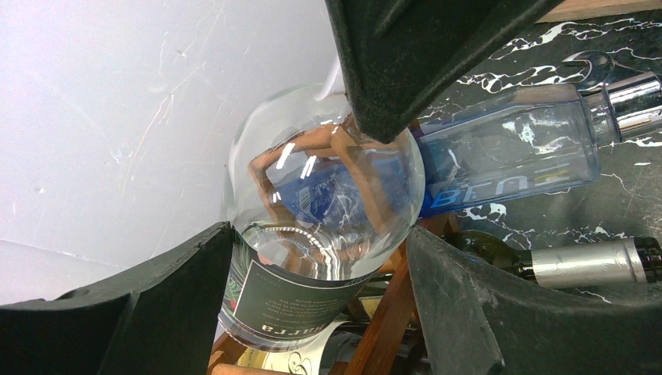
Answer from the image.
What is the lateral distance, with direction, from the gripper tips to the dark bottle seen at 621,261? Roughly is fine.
right by 0.19 metres

